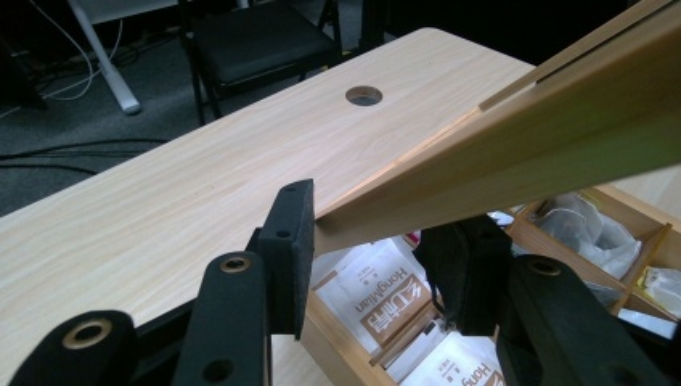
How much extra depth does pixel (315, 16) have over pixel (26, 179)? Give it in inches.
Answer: ~34.1 in
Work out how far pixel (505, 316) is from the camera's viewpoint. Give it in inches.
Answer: ~3.0 in
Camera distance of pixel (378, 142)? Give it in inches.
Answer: ~15.9 in
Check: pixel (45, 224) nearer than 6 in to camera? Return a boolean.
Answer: false
